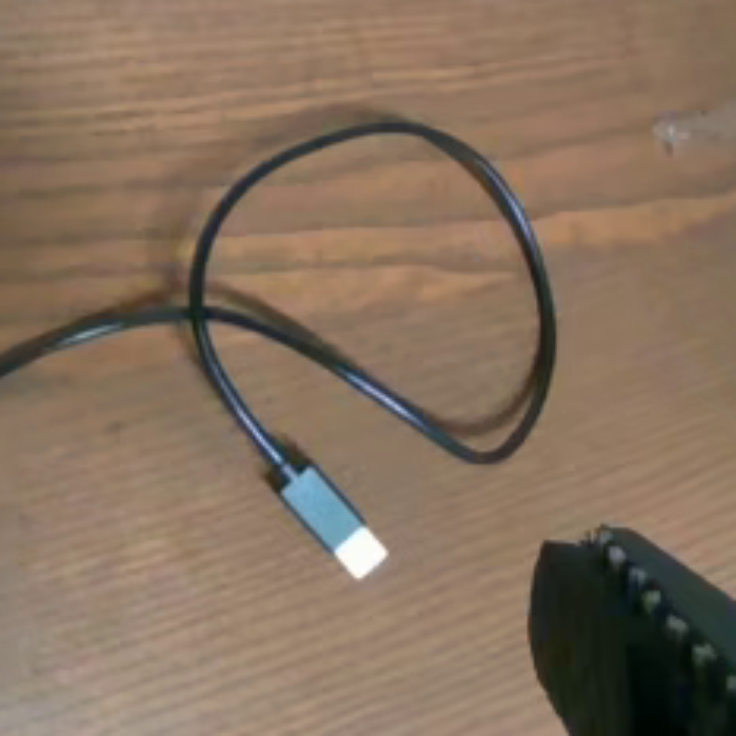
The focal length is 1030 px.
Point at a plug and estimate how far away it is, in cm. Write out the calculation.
Location: (330, 519)
Endpoints: (288, 471), (374, 567)
Apparent span = √((374 − 288)² + (567 − 471)²) = 129 px
Actual span ≈ 4.1 cm
Distance = focal length × actual span ÷ apparent span = 1030 × 4.1 ÷ 129 = 32.7 cm
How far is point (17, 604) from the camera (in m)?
0.286
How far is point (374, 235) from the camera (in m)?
0.370
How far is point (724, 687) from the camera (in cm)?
7.4
